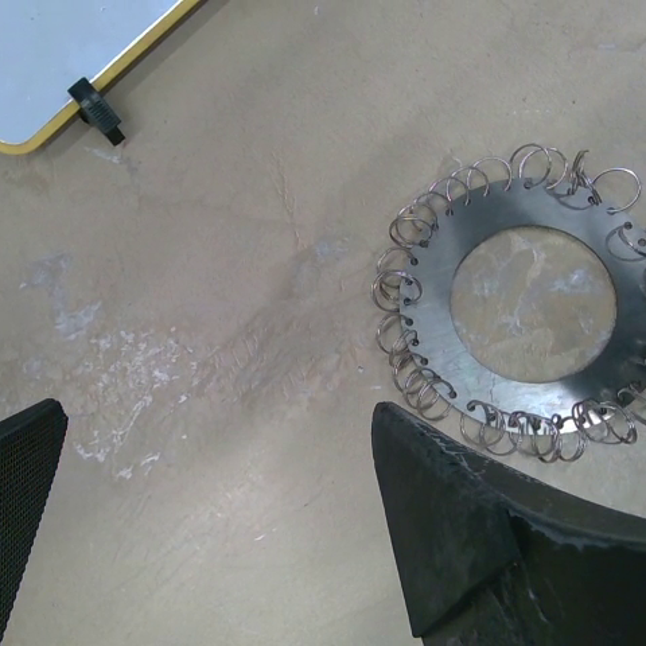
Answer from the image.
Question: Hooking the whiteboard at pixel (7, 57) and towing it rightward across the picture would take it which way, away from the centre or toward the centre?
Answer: toward the centre

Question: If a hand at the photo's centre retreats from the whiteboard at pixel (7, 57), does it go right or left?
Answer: right

